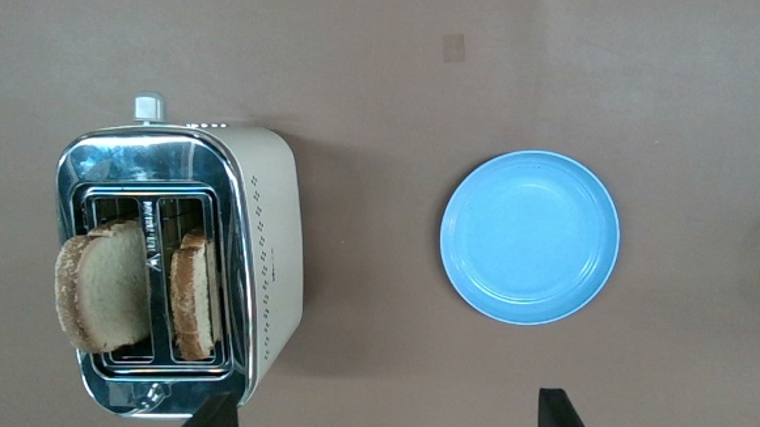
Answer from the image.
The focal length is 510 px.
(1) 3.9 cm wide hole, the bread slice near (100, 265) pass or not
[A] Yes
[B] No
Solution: B
